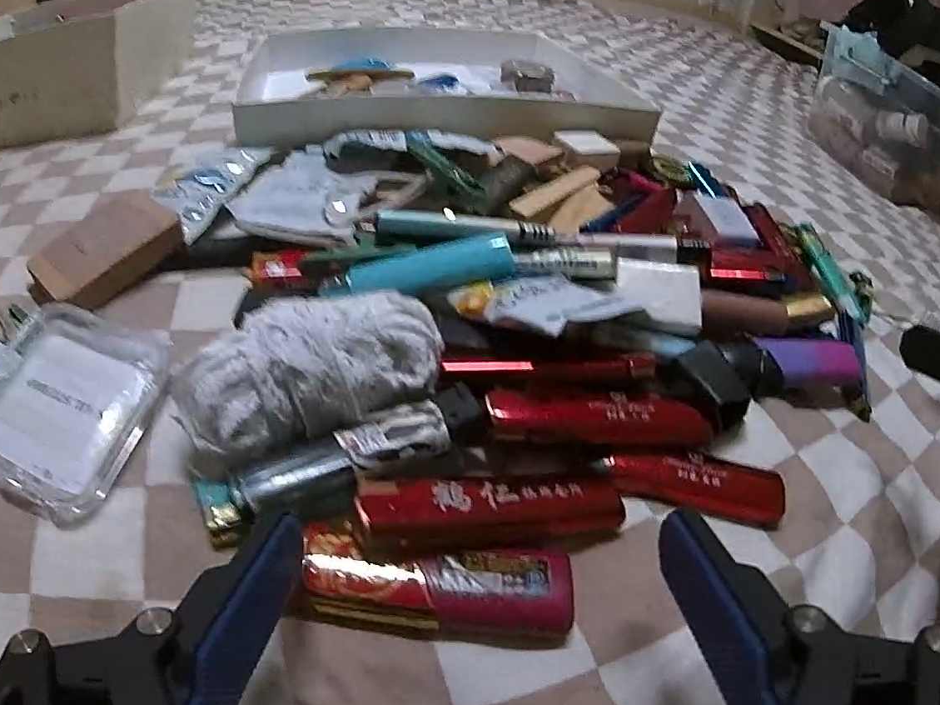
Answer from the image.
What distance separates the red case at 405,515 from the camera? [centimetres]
12.7 centimetres
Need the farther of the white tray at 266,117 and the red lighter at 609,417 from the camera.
The white tray
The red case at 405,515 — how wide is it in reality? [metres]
0.019 metres
